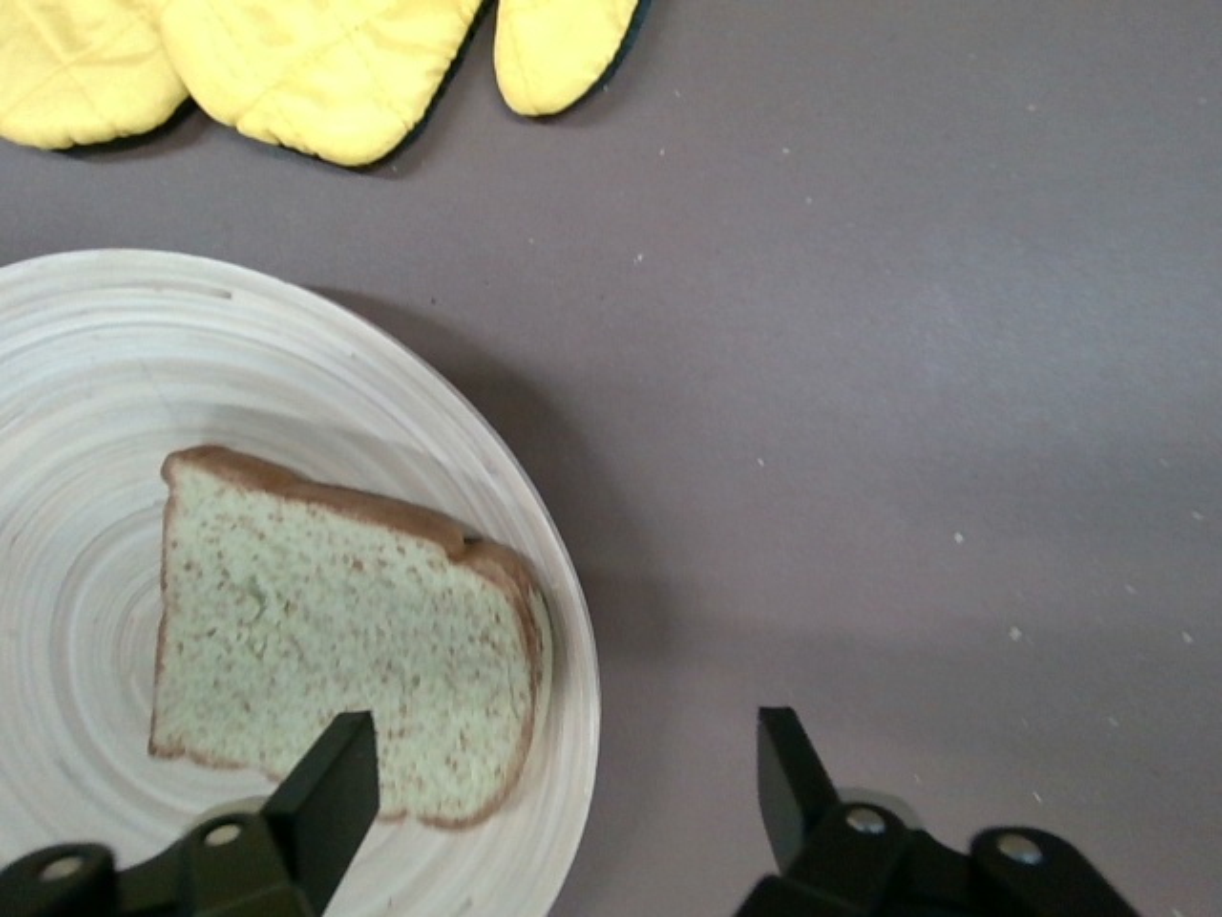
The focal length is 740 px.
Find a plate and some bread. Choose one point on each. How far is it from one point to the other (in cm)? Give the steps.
Plate: at (138, 354), depth ≈ 24.6 cm
Bread: at (319, 600), depth ≈ 24.3 cm
Offset across the image ≈ 10.3 cm
Depth offset = 24.6 - 24.3 = 0.3 cm
Distance = sqrt(offset across the image^2 + depth offset^2) = sqrt(10.3^2 + 0.3^2) = 10.3 cm
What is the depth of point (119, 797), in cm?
28.9
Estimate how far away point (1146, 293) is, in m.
0.251
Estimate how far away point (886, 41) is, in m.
0.248
